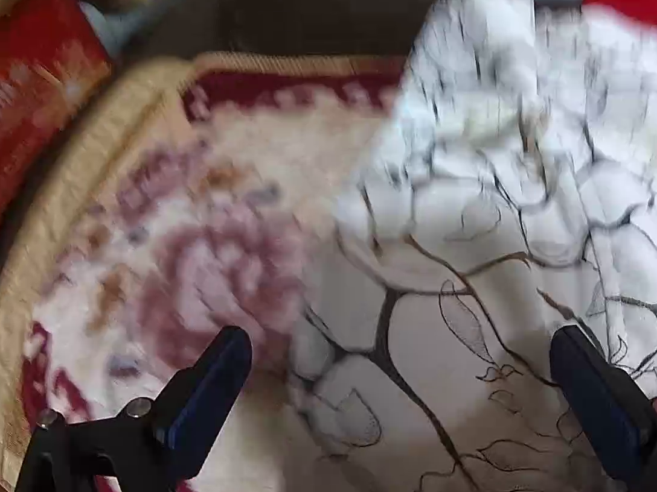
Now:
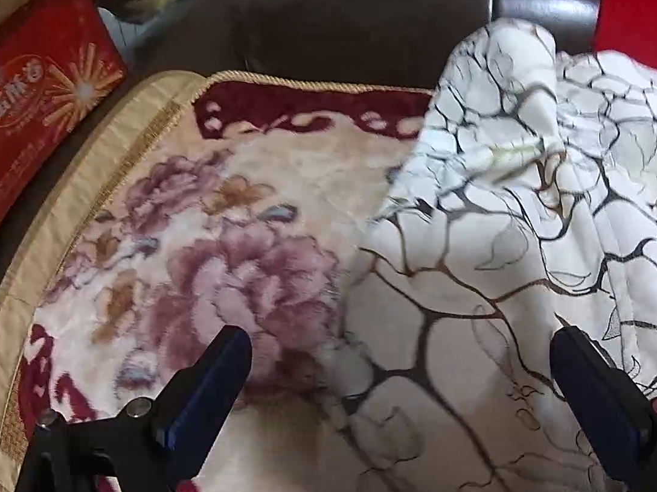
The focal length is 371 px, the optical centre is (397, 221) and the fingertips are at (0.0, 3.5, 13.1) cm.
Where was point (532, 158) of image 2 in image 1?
[512, 119]
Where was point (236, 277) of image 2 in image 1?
[220, 261]
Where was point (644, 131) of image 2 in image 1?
[634, 92]
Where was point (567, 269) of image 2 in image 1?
[549, 241]
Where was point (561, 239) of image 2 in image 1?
[544, 208]
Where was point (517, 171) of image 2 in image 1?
[494, 135]
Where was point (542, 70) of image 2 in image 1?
[520, 26]
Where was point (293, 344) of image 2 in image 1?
[274, 326]
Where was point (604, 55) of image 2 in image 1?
[588, 15]
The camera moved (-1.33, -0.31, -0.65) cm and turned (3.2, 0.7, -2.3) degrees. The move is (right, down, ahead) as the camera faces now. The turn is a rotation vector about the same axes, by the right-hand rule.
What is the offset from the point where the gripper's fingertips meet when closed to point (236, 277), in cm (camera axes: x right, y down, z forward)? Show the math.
Match in image 1: (220, 261)
Lens distortion: too large to triangulate
Estimated depth: about 21.5 cm
Right of the camera: about -10.1 cm
Down from the camera: about 3.5 cm
Offset = (right, down, depth) - fingertips = (-10.1, 3.5, 21.5) - (0.0, 3.5, 13.1) = (-10.1, 0.0, 8.4) cm
Between the fingers? no
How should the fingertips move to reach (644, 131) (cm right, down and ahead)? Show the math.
Match in image 1: (634, 92)
Lens distortion: too large to triangulate
Estimated depth: about 16.8 cm
Right of the camera: about 13.8 cm
Down from the camera: about -5.0 cm
Offset = (right, down, depth) - fingertips = (13.8, -5.0, 16.8) - (0.0, 3.5, 13.1) = (13.8, -8.5, 3.7) cm
Between the fingers? no
